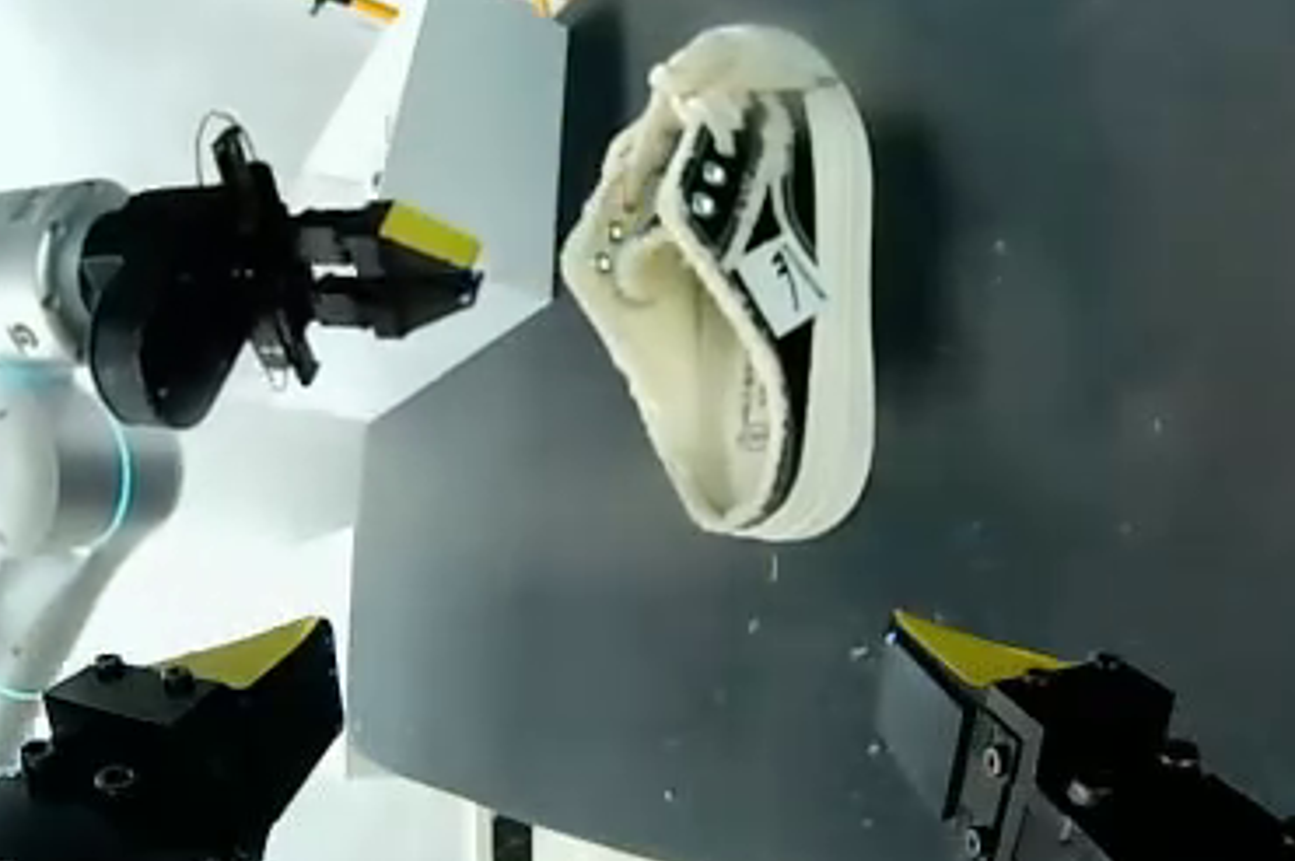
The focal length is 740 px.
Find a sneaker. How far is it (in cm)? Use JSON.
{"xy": [722, 243], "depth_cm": 27.4}
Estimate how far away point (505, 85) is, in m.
0.56
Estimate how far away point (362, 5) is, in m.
1.37
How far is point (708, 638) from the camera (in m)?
0.33
